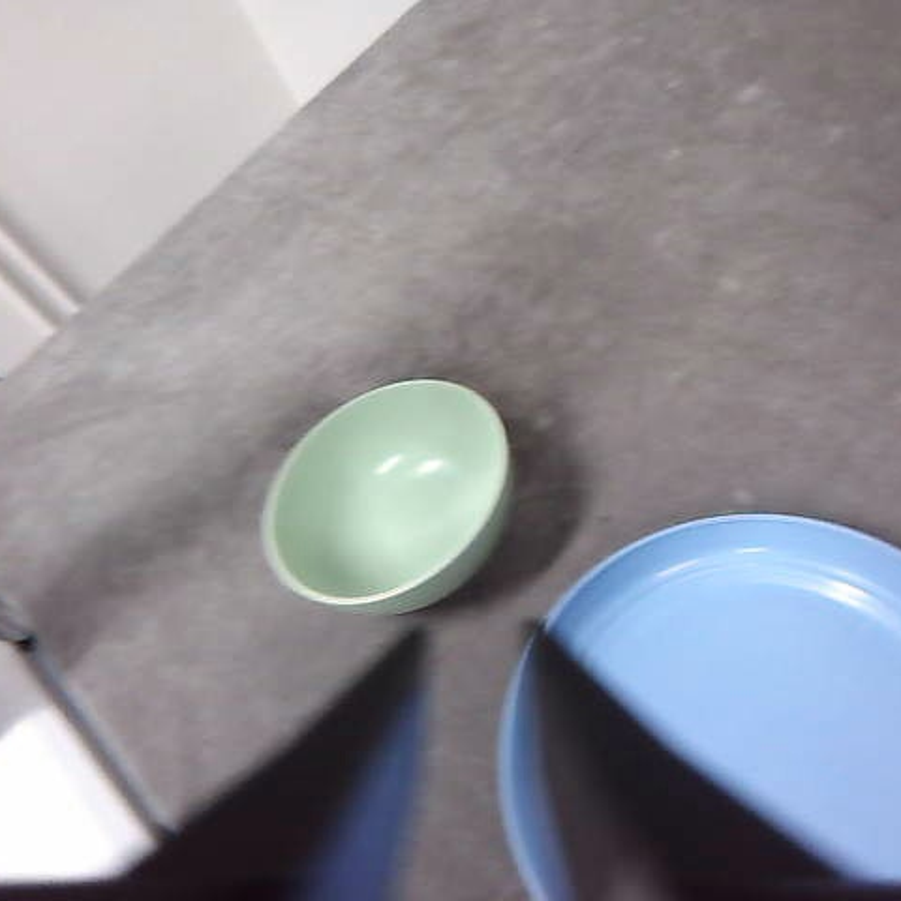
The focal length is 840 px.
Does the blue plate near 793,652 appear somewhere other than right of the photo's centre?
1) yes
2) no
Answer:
2
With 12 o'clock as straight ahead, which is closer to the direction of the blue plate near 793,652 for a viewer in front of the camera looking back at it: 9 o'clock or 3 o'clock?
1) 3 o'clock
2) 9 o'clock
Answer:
2
